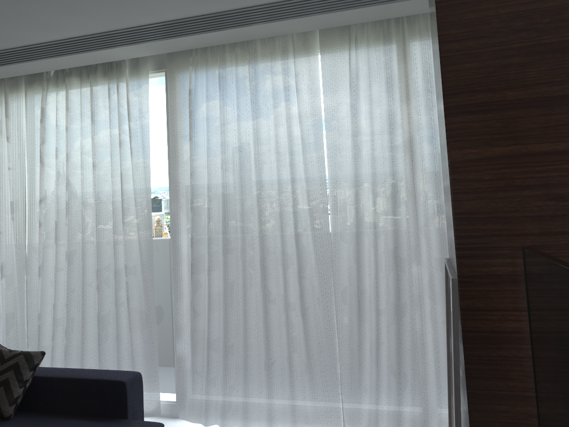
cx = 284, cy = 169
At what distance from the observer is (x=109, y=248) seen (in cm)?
363

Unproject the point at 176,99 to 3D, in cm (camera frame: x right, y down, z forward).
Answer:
(-76, -50, 346)

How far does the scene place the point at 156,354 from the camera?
11.3ft

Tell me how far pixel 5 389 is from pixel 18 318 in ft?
3.68

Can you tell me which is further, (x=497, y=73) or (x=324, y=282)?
(x=324, y=282)

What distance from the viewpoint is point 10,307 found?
380 centimetres

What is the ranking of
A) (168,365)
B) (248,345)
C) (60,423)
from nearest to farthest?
(60,423) → (248,345) → (168,365)

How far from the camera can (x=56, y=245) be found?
372cm

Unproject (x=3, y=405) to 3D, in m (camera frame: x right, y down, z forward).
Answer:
(-1.57, 1.32, 2.74)

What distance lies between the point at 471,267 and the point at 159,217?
2724mm

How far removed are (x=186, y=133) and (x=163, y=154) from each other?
1.04 ft

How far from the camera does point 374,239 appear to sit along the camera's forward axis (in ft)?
9.89

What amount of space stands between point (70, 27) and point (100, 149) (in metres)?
1.03

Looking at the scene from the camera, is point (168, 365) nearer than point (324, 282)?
No

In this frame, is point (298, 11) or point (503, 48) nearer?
point (503, 48)

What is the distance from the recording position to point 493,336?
127cm

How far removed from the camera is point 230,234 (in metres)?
3.28

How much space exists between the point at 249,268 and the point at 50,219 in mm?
1672

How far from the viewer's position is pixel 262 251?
3174mm

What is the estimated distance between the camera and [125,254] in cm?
350

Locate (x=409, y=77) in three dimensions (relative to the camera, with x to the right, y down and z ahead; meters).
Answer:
(0.77, -0.57, 3.03)

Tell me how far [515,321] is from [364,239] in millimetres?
1785

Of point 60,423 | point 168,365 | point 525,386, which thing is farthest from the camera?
point 168,365
